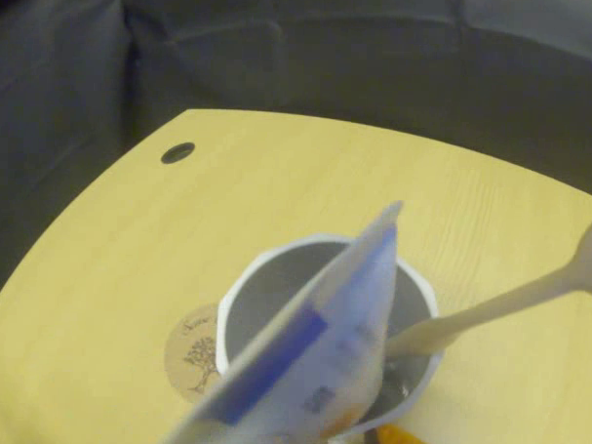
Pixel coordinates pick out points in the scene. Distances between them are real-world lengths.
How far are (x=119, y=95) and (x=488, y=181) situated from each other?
3.207 ft

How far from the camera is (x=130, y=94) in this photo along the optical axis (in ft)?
2.649

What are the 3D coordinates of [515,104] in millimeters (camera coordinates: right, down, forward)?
(272, -199, 329)

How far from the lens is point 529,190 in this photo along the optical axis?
0.901 feet

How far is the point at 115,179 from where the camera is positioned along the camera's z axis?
422 millimetres

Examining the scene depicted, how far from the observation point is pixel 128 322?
8.80 inches

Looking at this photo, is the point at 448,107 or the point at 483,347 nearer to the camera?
the point at 483,347

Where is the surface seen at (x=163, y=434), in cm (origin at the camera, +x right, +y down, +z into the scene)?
(-9.0, 14.2, 14.7)

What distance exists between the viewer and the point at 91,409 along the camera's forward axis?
0.545 ft

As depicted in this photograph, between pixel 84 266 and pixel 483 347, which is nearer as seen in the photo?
pixel 483 347

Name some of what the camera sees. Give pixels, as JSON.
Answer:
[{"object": "white toothpaste", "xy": [306, 363]}, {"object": "white cup", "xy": [428, 363]}]

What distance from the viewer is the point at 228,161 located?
1.257ft

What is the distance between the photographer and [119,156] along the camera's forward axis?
89.4 centimetres

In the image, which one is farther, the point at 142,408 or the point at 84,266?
the point at 84,266

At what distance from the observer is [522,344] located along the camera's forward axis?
0.153m

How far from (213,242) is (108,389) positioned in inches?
6.44

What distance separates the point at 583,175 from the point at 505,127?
0.419ft

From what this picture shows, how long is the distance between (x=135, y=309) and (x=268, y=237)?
131mm
